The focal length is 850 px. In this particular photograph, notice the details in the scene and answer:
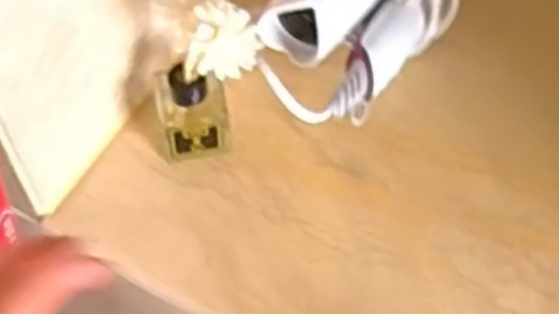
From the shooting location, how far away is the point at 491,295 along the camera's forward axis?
19.01 inches

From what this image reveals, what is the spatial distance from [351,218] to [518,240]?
0.10 meters

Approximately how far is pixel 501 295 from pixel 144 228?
0.21 m

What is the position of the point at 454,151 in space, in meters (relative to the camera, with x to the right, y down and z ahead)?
(0.110, -0.004, 0.532)

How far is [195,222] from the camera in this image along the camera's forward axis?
0.51m

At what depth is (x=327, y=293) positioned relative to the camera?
0.49 metres

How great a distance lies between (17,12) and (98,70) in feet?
0.30

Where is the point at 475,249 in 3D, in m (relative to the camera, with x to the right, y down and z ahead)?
(0.115, 0.054, 0.497)

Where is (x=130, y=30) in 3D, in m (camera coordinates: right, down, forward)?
(-0.087, -0.074, 0.498)

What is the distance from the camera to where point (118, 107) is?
0.53m

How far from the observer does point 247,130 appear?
53.4 cm

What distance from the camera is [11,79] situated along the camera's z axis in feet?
1.37

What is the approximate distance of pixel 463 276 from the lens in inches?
19.19

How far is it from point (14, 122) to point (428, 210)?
23.8cm

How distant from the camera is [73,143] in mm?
501

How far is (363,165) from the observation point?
524 mm

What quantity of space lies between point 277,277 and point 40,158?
0.15 meters

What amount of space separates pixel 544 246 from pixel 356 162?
0.403ft
